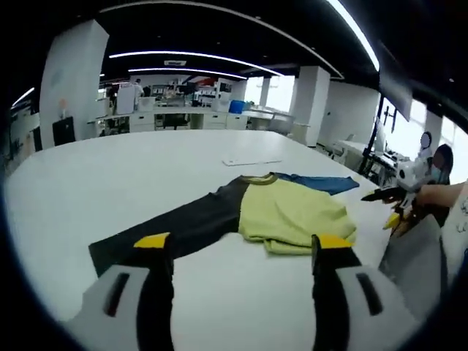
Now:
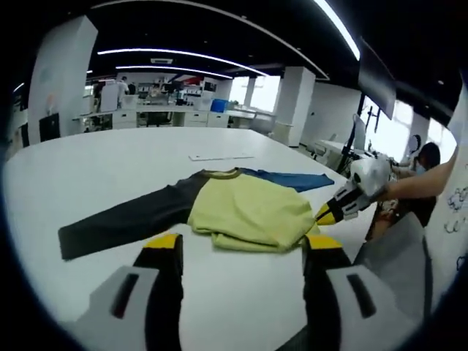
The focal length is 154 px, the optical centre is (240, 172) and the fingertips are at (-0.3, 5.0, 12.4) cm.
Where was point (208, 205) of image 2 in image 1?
[254, 212]
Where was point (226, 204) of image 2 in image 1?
[271, 210]
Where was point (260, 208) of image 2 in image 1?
[301, 213]
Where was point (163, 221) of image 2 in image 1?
[213, 230]
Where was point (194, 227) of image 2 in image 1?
[247, 235]
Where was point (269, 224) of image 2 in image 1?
[313, 229]
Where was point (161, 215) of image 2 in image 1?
[210, 225]
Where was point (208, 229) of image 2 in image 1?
[260, 236]
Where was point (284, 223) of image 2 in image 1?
[326, 228]
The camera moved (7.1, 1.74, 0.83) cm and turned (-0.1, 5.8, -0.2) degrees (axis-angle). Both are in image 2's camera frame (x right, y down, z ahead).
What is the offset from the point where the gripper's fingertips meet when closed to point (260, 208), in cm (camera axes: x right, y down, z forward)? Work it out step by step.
Match in image 1: (301, 213)
Lens distortion: too large to triangulate
Estimated depth ≈ 36.5 cm
Right of the camera ≈ 4.8 cm
Down from the camera ≈ 8.7 cm
Offset = (right, down, depth) - fingertips = (4.8, 8.7, 36.5) - (-0.3, 5.0, 12.4) = (5.1, 3.7, 24.1) cm
Is that point where the fingertips would close? no
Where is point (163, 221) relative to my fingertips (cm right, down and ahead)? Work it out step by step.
Match in image 1: (213, 230)
Lens distortion: too large to triangulate
Estimated depth ≈ 26.2 cm
Right of the camera ≈ -15.1 cm
Down from the camera ≈ 9.6 cm
Offset = (right, down, depth) - fingertips = (-15.1, 9.6, 26.2) - (-0.3, 5.0, 12.4) = (-14.8, 4.6, 13.8) cm
Is that point where the fingertips would close? no
